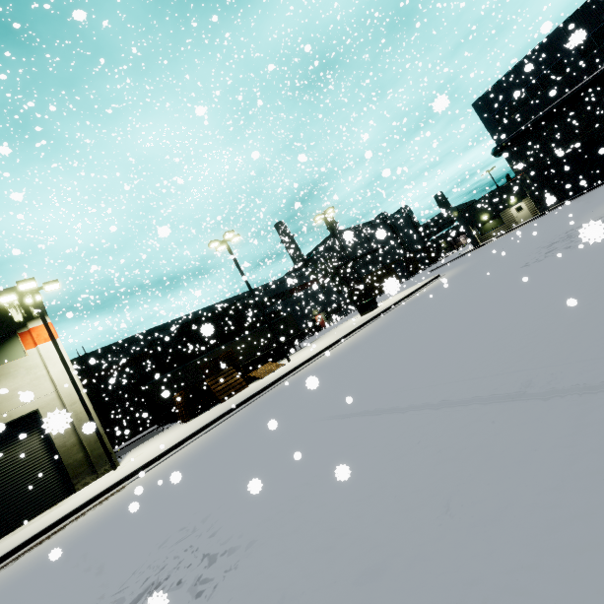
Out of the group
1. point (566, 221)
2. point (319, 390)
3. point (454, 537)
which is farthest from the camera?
point (566, 221)

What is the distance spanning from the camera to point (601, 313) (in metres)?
4.42

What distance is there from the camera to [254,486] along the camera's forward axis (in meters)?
2.12

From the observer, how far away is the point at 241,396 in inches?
654

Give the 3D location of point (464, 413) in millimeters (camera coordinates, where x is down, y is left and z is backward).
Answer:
(1354, -1972, -3817)

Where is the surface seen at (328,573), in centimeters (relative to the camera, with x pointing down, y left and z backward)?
(221, -22, -256)

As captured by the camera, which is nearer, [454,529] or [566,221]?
[454,529]

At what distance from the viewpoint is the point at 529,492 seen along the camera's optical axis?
7.56ft

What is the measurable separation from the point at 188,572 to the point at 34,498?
16968mm

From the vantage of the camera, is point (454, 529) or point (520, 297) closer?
point (454, 529)

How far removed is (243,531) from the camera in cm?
390

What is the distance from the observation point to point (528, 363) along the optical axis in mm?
4160

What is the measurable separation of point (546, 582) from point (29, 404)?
67.9 feet

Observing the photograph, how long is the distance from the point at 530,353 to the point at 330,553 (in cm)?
368

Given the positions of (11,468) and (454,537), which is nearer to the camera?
(454,537)

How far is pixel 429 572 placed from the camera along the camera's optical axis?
6.95 ft

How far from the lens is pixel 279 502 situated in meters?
4.14

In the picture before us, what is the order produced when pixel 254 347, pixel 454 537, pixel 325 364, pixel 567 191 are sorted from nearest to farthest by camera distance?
pixel 454 537 → pixel 325 364 → pixel 254 347 → pixel 567 191

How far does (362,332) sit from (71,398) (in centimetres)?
1585

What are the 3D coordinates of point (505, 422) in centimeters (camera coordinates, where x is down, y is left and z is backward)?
(124, -209, -323)

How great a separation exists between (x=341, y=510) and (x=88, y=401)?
1813 centimetres

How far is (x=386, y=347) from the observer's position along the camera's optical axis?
404 inches

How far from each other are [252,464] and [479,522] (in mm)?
4733
